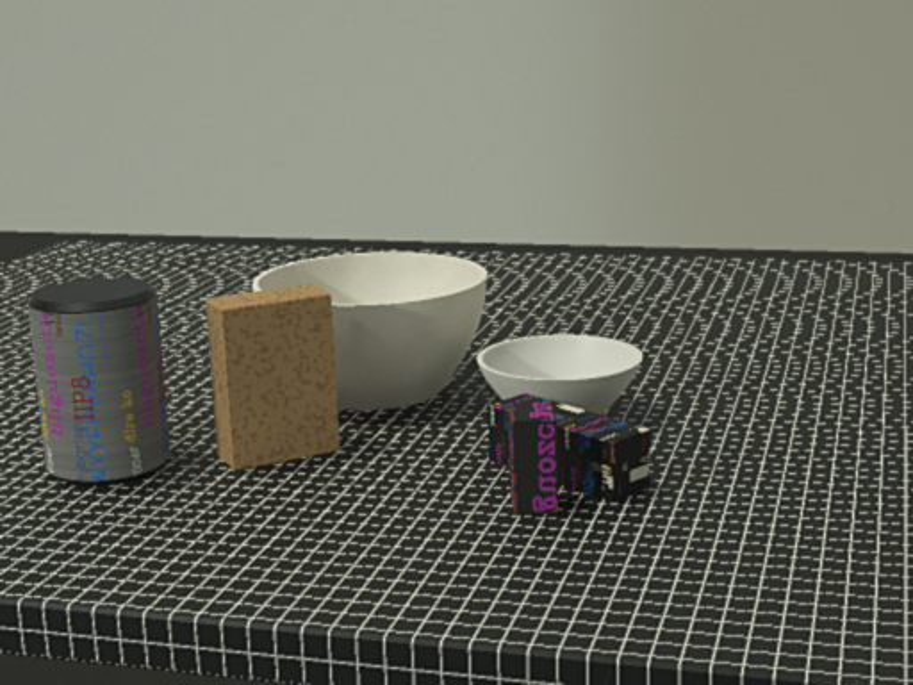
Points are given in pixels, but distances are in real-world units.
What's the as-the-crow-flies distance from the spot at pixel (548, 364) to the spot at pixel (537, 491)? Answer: about 0.207 metres
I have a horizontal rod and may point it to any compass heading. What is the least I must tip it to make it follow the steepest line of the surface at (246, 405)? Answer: about 90°
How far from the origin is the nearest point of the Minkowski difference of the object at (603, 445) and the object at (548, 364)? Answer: about 0.011 metres
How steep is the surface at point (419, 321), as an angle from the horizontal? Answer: about 81°
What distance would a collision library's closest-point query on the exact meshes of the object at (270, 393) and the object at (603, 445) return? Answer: about 0.095 metres
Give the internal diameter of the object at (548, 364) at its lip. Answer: about 0.099 metres
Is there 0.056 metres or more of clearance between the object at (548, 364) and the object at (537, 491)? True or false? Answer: true
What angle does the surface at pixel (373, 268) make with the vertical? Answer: about 7°
